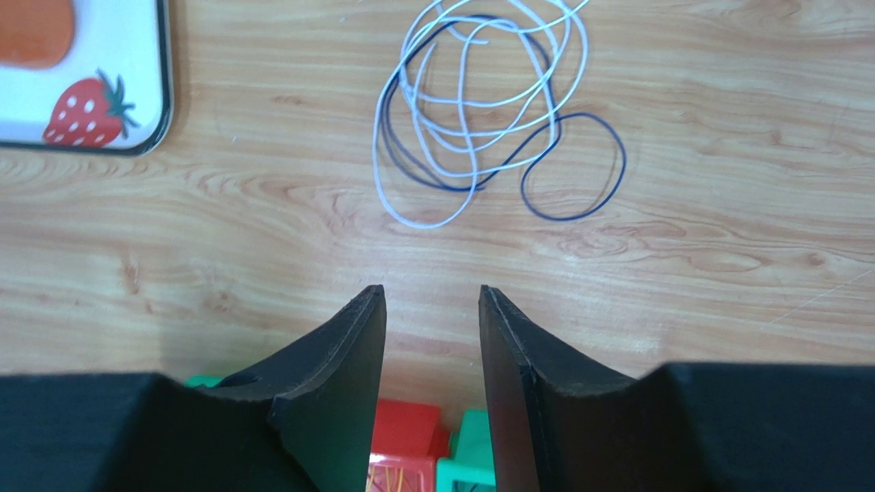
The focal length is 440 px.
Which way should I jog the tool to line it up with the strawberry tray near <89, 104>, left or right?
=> left
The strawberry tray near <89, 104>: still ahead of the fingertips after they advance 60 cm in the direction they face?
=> No
